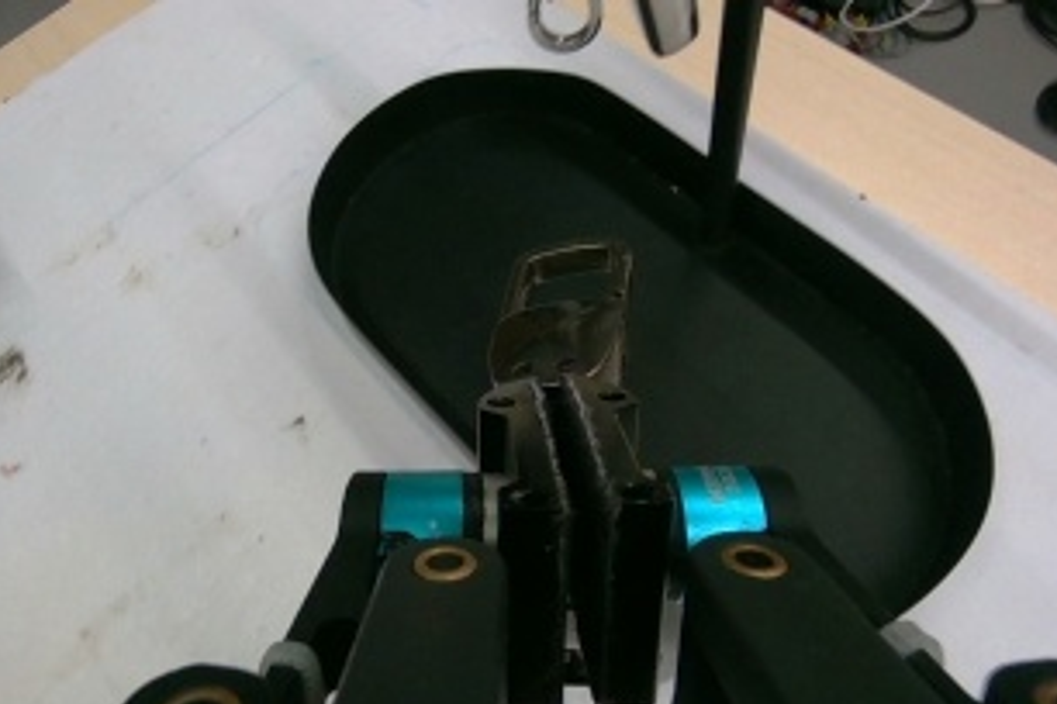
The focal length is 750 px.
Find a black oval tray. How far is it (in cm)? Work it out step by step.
Position in the image: (796, 374)
Edge pixels: (350, 136), (958, 556)
Span in pixels = sqrt((958 - 350)^2 + (556 - 136)^2) = 739 px
Actual span: about 29.7 cm
Depth = focal length * actual span / span in pixels = 750 * 29.7 / 739 = 30.1 cm
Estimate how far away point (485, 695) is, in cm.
5.6
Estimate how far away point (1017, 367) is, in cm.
28.0
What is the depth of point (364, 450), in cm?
31.1
